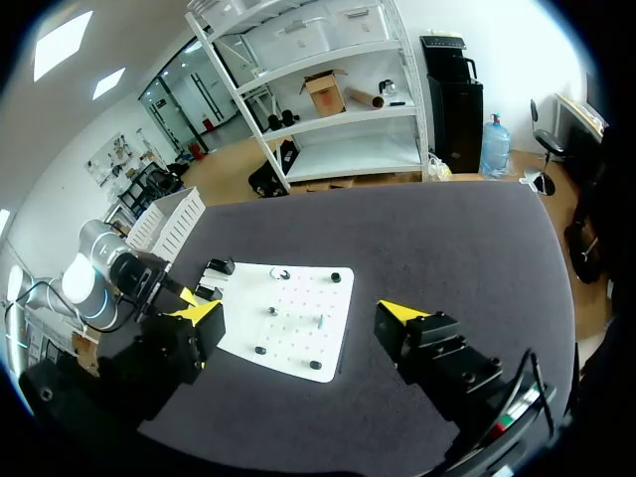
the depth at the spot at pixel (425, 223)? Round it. 29 centimeters
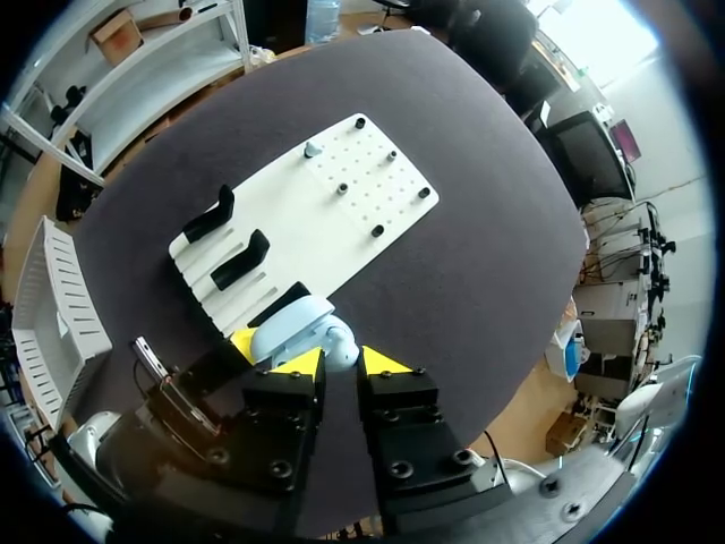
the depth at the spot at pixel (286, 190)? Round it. 25 centimeters
